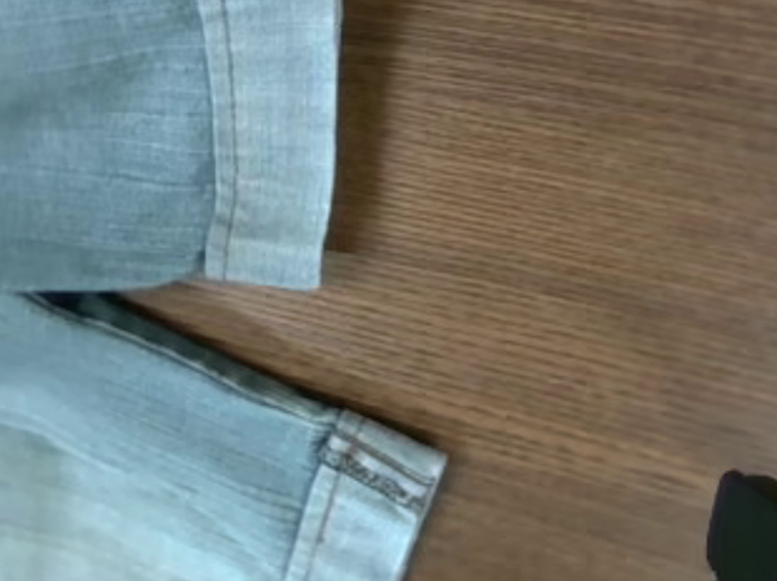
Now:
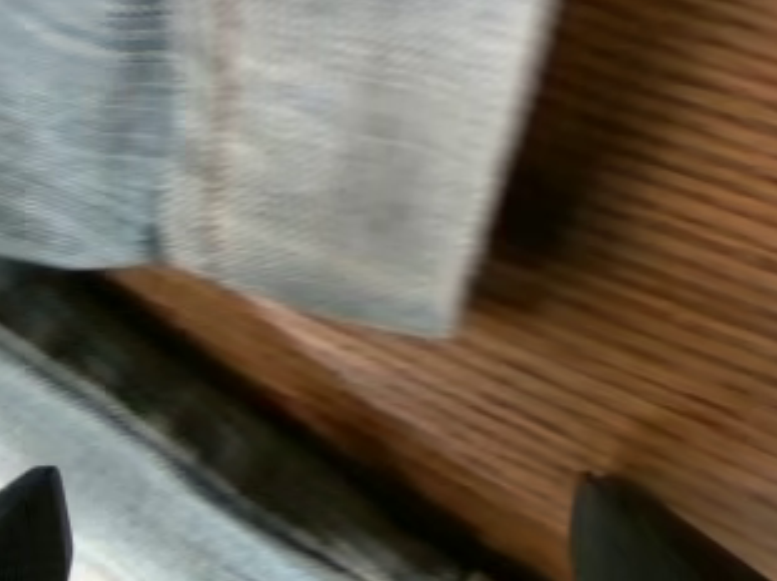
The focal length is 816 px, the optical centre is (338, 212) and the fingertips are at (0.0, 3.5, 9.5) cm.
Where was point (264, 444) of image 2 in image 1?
[247, 372]
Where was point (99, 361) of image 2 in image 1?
[168, 342]
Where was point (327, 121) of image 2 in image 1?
[271, 197]
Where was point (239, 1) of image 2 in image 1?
[246, 169]
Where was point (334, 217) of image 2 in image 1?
[273, 231]
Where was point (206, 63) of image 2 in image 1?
[228, 185]
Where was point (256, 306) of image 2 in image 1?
[237, 303]
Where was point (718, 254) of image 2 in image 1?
[429, 239]
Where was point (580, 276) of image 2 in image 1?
[381, 263]
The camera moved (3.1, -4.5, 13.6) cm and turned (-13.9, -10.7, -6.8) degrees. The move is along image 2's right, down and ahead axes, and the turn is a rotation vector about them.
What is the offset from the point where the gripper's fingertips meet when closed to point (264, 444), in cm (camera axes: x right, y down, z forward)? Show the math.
Match in image 1: (247, 372)
Lens distortion: small
Corrected for the turn = (247, 372) rotated by (13.9, 10.7, 6.8) degrees = (394, 169)
Disparity in y = 169 - 444 = -275 px
Pixels from centre = 169 - 212 = -43 px
Depth = (focal length * move down - pixels from centre * move ahead) / disparity = (816 * (-4.5) - (-43) * 13.6) / (-275) = (-3672 - (-584.8)) / (-275) = -3087.2 / (-275) = 11.2 cm
Right of the camera = (x - centre x) * depth / focal length = (264 - 338) * 11.2 / 816 = -1.0 cm
Down from the camera = (y - centre y) * depth / focal length = (444 - 212) * 11.2 / 816 = 3.2 cm
Offset = (right, down, depth) - fingertips = (-1.0, 3.2, 11.2) - (0.0, 3.5, 9.5) = (-1.0, -0.3, 1.7) cm
Would the fingertips close on that exact spot? no
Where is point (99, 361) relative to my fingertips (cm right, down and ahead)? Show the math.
Match in image 1: (168, 342)
Lens distortion: small
Corrected for the turn = (168, 342) rotated by (13.9, 10.7, 6.8) degrees = (322, 131)
Disparity in y = 131 - 361 = -230 px
Pixels from centre = 131 - 212 = -81 px
Depth = (focal length * move down - pixels from centre * move ahead) / disparity = (816 * (-4.5) - (-81) * 13.6) / (-230) = (-3672 - (-1101.6)) / (-230) = -2570.4 / (-230) = 11.2 cm
Right of the camera = (x - centre x) * depth / focal length = (99 - 338) * 11.2 / 816 = -3.3 cm
Down from the camera = (y - centre y) * depth / focal length = (361 - 212) * 11.2 / 816 = 2.0 cm
Offset = (right, down, depth) - fingertips = (-3.3, 2.0, 11.2) - (0.0, 3.5, 9.5) = (-3.3, -1.5, 1.7) cm
Would the fingertips close on that exact spot? no
